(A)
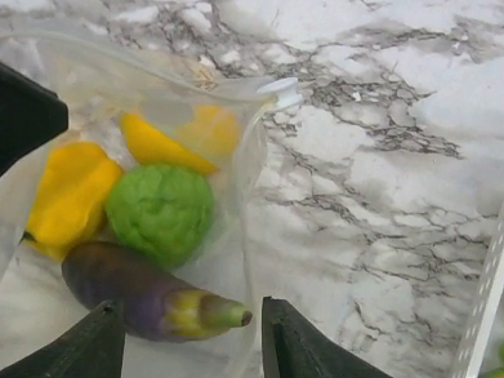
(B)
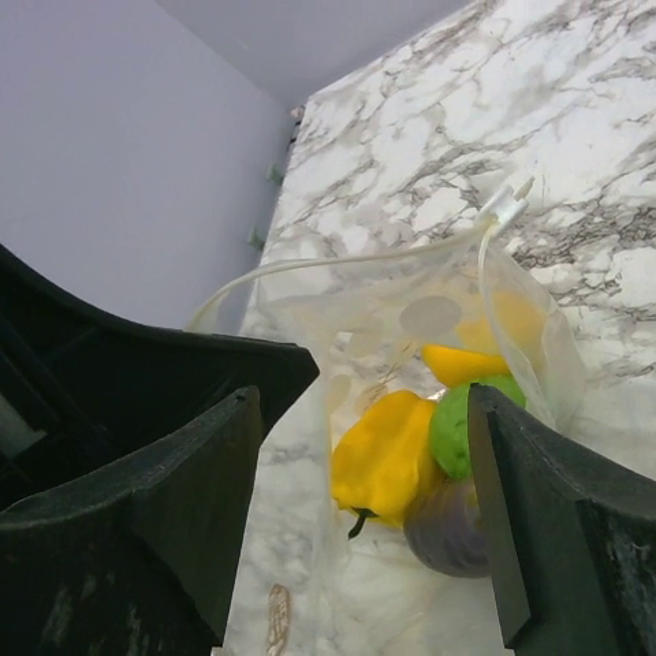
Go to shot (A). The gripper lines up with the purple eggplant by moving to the left.
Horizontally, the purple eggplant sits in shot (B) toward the right.
